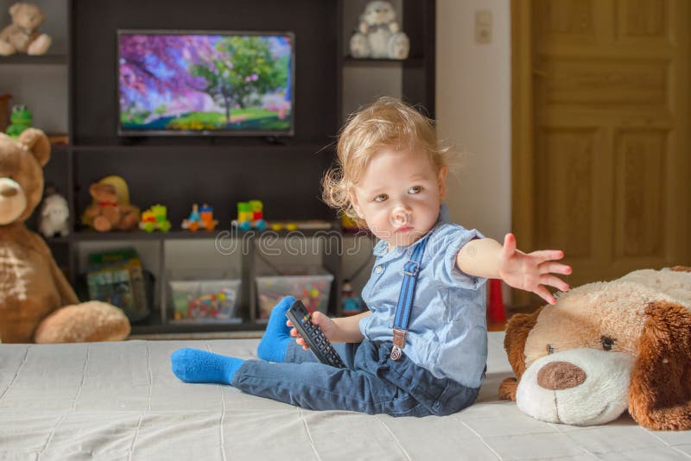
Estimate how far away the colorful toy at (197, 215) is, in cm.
323.8
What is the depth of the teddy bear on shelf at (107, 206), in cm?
318.0
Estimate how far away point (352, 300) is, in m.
3.316
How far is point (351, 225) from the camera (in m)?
3.342
